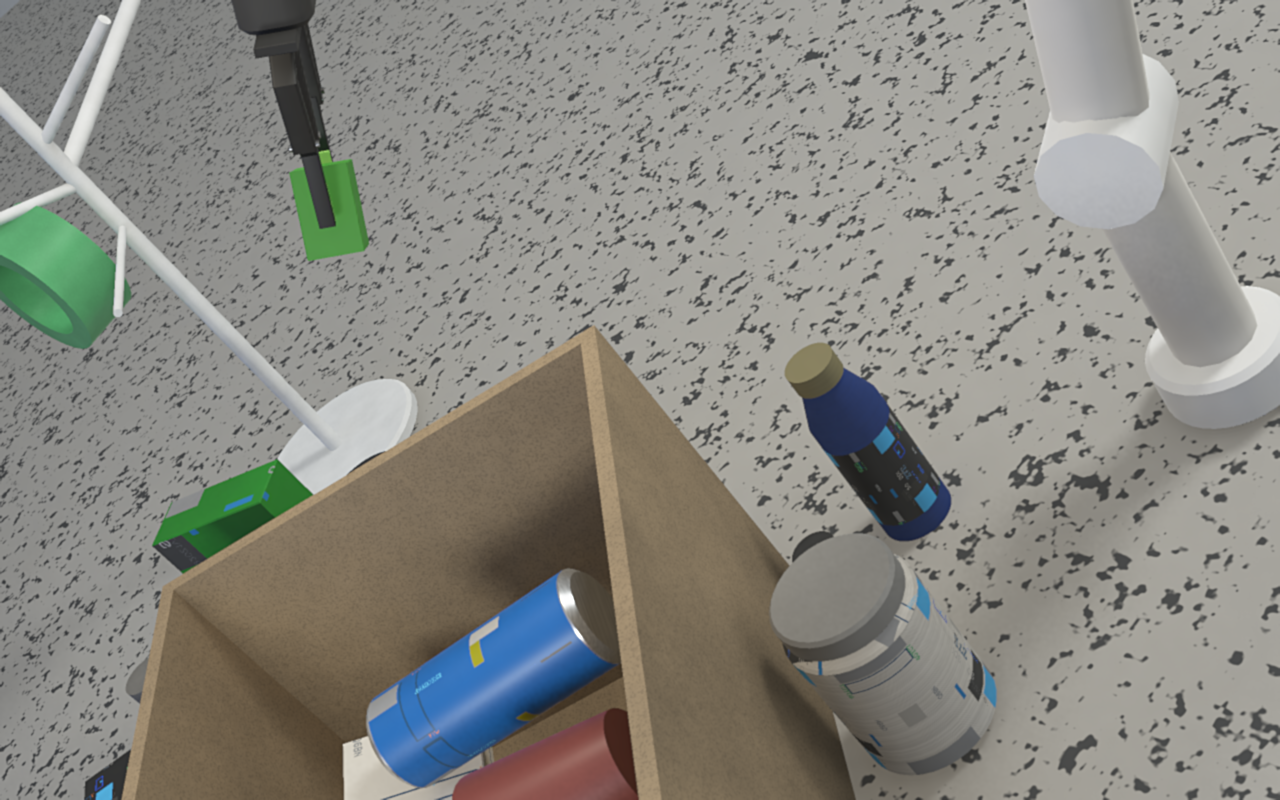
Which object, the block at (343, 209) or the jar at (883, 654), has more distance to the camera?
block
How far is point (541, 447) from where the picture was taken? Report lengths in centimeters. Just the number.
96.7
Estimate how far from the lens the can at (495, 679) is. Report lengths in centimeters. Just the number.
84.3
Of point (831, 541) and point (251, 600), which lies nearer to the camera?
point (831, 541)
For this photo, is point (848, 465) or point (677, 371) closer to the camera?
point (848, 465)
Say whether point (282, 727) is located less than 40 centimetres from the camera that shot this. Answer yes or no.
No.
